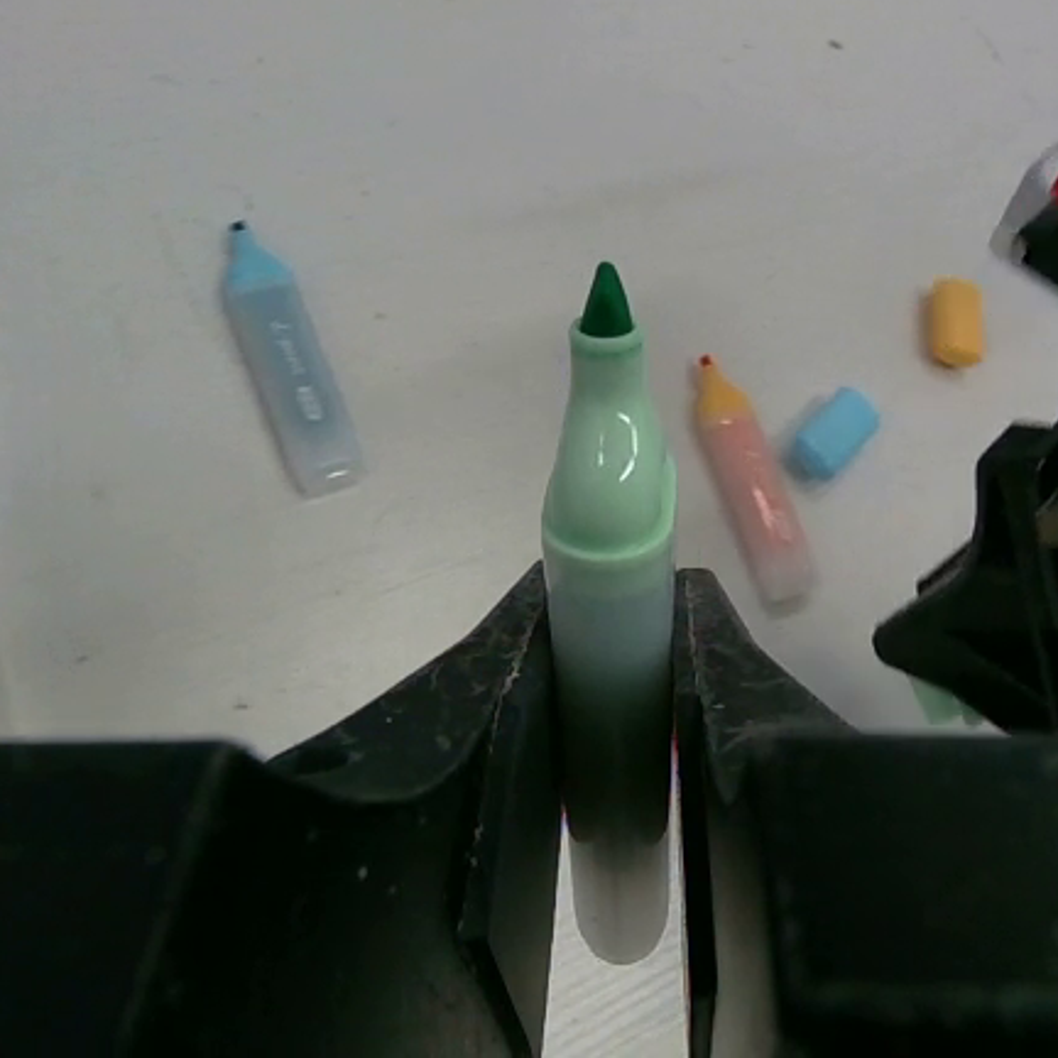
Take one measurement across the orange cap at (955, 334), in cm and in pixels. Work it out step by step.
Real size ≈ 4.1 cm
Edges: (955, 280), (955, 366)
Apparent size = 366 - 280 = 86 px
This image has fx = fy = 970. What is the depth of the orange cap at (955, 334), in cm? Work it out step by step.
Distance from the camera = focal length * real size / apparent size = 970 * 4.1 / 86 = 46.2 cm
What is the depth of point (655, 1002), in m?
0.31
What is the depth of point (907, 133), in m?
0.50
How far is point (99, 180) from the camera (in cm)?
33.6
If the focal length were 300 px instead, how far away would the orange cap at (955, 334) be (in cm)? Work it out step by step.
Distance from the camera = focal length * real size / apparent size = 300 * 4.1 / 86 = 14.3 cm
